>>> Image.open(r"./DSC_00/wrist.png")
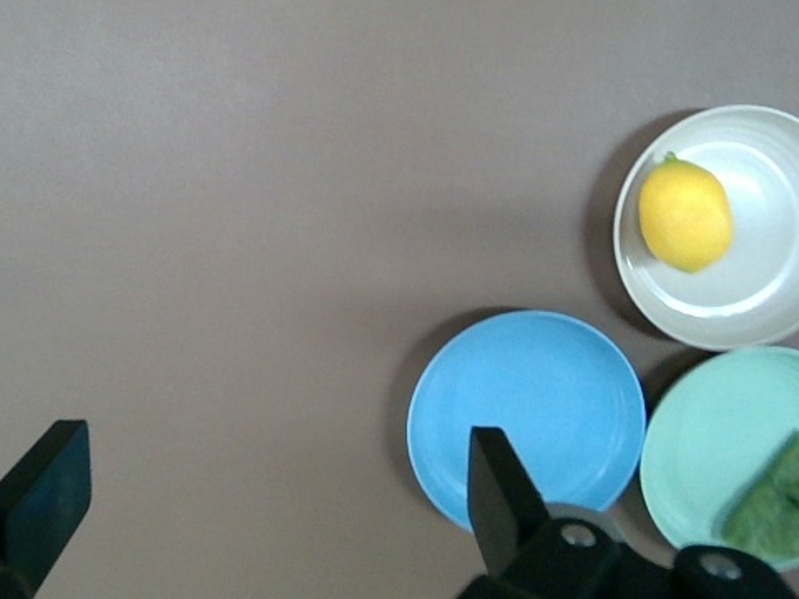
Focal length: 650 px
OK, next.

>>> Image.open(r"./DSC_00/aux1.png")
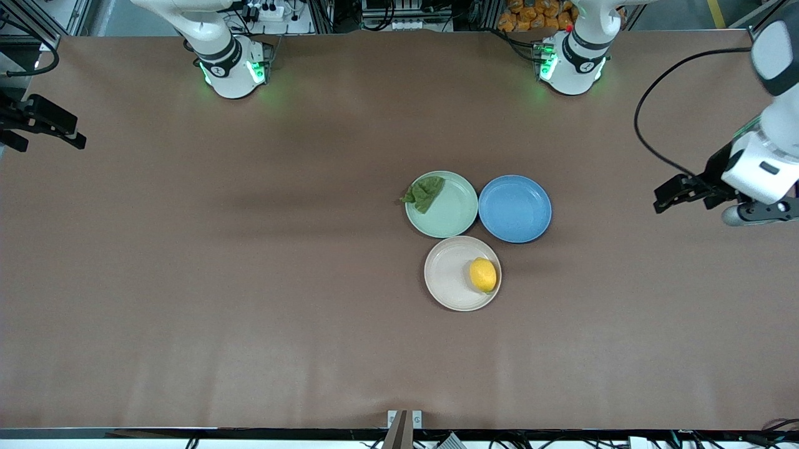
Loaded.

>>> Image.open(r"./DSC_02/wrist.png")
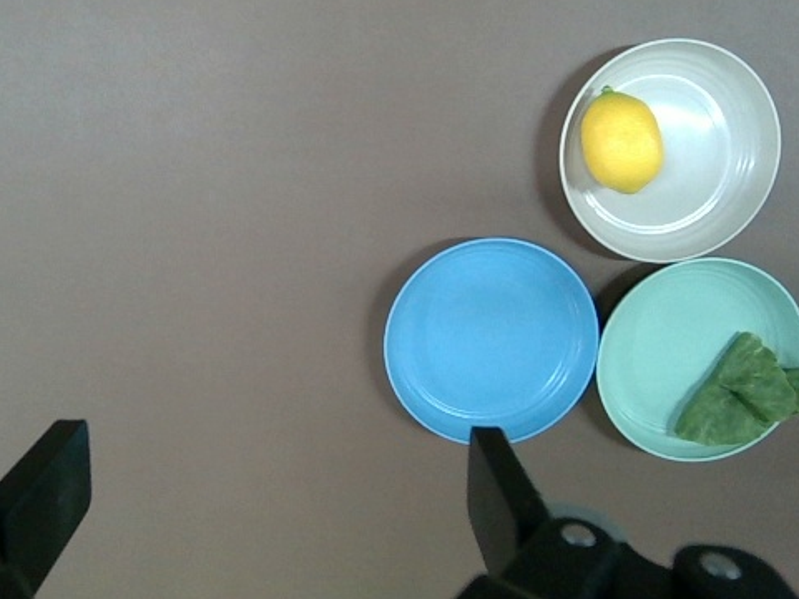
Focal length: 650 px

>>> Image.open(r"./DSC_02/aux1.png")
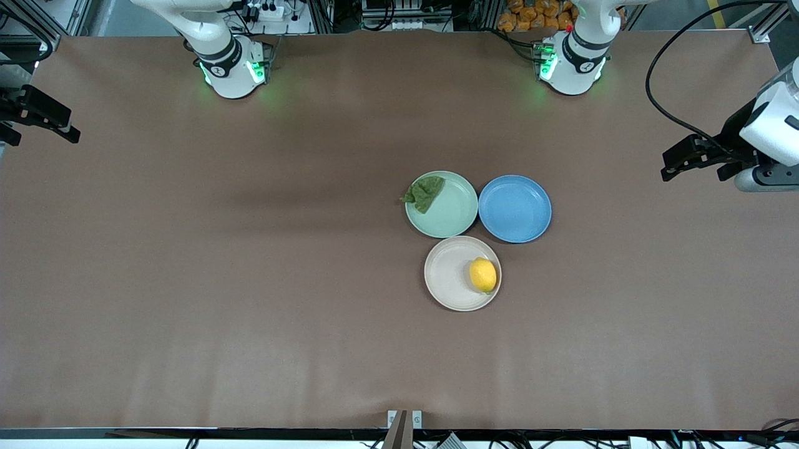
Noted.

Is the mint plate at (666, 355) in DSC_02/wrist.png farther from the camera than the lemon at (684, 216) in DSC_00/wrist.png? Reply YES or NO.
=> YES
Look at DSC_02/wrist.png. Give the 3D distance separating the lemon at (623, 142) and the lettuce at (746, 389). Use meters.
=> Approx. 0.281 m
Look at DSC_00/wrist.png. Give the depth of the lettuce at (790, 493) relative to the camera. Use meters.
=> Approx. 0.544 m
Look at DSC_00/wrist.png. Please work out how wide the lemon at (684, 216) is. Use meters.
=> Approx. 0.072 m
